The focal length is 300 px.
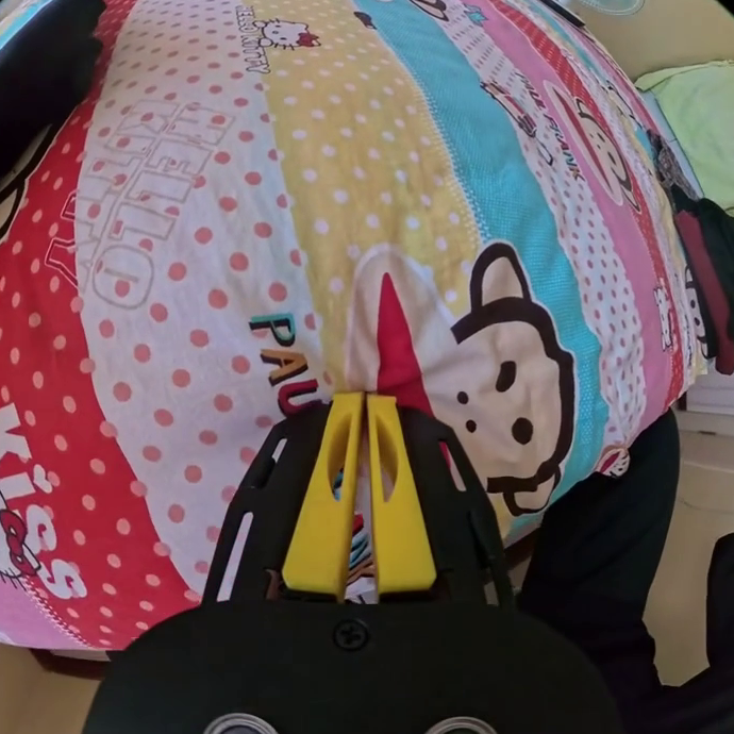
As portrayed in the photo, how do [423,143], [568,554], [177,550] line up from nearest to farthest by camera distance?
[177,550], [423,143], [568,554]

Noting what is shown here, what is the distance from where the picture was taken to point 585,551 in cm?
29.5

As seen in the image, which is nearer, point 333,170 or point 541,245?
point 333,170

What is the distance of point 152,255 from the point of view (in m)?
0.11

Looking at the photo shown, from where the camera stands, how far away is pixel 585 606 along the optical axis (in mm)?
242

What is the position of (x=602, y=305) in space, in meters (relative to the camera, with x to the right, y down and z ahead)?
(0.209, -0.060, 0.216)

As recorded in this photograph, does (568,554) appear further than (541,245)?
Yes

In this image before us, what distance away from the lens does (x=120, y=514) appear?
98 millimetres

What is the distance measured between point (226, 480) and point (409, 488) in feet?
0.28

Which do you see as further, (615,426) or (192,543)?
(615,426)

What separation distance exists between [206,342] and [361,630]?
11.8 centimetres

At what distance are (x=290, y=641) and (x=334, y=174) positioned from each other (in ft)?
0.58

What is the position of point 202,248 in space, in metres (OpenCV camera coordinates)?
(-0.073, -0.054, 0.117)

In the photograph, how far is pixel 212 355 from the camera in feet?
0.39

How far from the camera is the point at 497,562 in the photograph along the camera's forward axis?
5.9cm

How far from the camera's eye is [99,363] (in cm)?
10.1

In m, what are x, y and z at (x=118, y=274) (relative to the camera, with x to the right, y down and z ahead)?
(-0.111, -0.045, 0.105)

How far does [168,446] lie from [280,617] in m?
0.10

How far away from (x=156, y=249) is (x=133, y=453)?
9.1cm

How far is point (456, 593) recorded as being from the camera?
52 millimetres

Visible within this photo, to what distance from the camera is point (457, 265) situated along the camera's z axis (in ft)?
0.53

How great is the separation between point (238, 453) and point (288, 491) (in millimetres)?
55

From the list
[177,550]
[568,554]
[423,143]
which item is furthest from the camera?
[568,554]
